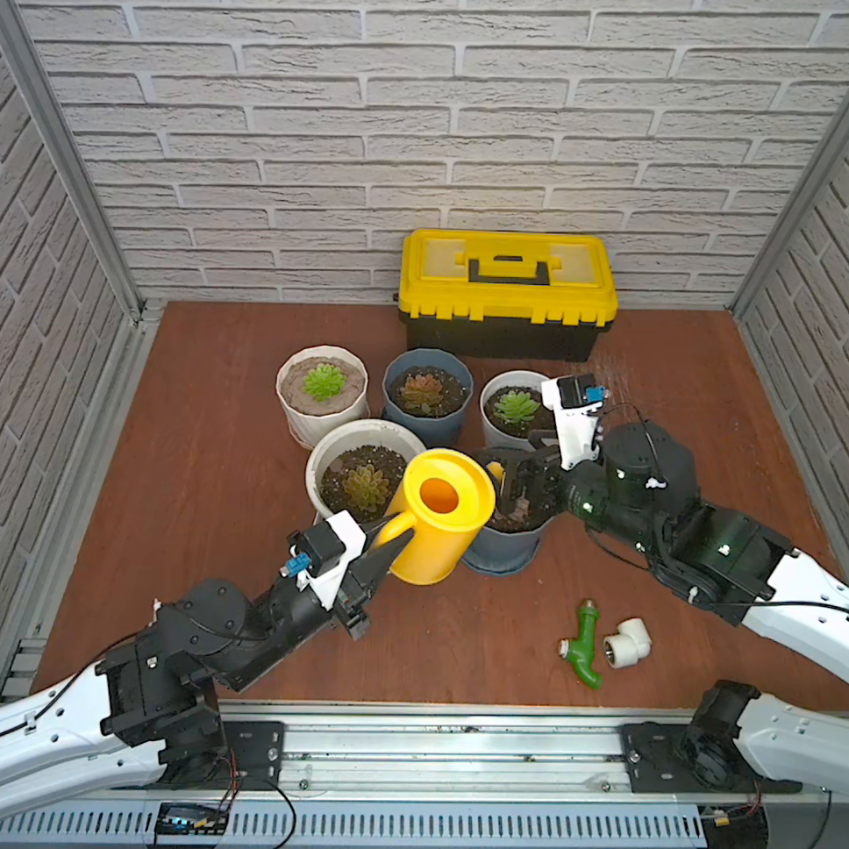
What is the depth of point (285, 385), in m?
0.978
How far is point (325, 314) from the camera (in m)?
1.228
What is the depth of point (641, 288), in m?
1.236
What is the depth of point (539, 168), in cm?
104.0
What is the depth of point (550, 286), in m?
1.026
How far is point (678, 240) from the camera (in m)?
1.151
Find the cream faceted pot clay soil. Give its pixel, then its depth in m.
(320, 388), 0.952 m
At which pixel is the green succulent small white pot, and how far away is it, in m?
(515, 407), 0.951 m
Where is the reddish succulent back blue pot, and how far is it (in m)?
(421, 391), 0.966 m
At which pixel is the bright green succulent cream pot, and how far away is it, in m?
(324, 381), 0.956 m
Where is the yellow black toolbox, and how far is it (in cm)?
(498, 295), 101.9 cm
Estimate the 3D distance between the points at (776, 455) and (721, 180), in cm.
46.1
